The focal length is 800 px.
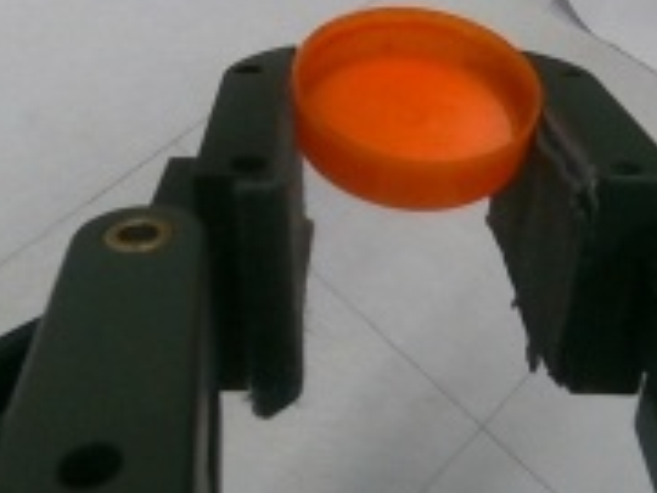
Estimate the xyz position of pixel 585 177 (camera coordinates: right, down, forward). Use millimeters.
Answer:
(28, -7, 84)

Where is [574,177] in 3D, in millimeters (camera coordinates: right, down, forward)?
(27, -8, 87)

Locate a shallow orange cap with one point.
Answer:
(414, 111)

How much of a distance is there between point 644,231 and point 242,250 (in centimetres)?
4.2

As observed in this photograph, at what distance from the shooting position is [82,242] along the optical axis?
0.252 feet

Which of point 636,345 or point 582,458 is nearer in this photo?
point 636,345

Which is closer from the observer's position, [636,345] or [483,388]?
[636,345]

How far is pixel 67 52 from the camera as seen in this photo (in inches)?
7.74

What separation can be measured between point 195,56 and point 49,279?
6.6cm

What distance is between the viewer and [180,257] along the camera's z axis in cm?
7.5

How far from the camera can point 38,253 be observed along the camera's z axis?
168 millimetres

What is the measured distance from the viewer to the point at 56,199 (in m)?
0.17

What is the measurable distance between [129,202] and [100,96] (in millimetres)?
32

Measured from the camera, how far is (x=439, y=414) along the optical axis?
0.15 m

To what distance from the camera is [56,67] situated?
7.63 inches

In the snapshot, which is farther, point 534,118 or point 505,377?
point 505,377

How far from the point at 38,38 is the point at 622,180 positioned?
16.4cm

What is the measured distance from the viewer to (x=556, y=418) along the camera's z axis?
15.0 centimetres
